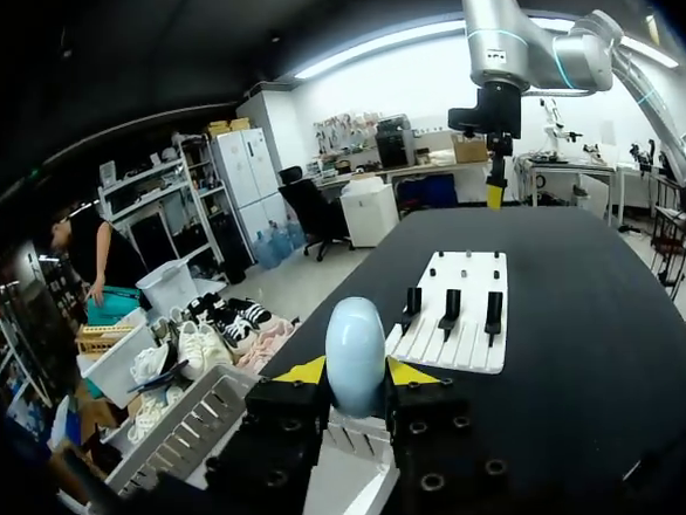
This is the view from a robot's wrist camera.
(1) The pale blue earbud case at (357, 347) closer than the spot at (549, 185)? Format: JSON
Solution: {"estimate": true}
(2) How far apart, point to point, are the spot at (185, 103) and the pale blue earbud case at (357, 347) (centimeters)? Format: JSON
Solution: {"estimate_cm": 409.5}
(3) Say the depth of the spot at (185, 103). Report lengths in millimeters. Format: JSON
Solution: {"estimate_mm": 2539}
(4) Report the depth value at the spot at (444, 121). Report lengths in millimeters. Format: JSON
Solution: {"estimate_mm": 2558}
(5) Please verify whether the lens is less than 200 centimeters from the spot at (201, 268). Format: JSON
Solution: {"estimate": false}
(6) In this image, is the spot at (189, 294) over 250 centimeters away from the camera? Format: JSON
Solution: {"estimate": false}
